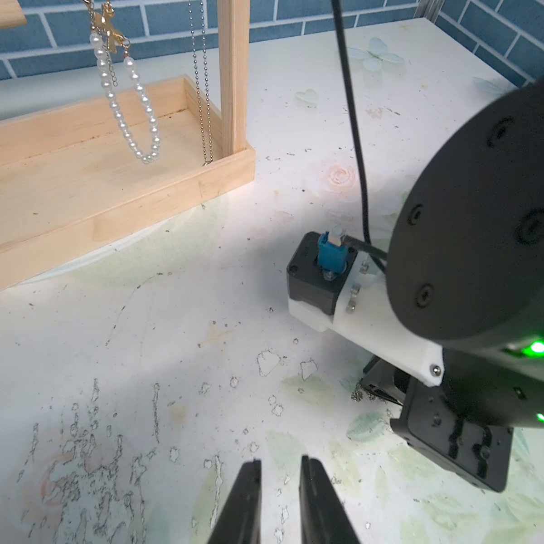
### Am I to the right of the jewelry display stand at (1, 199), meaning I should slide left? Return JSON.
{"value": true}

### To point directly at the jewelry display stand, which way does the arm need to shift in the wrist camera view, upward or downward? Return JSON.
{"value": "up"}

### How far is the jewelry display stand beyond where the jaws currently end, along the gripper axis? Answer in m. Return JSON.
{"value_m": 0.239}

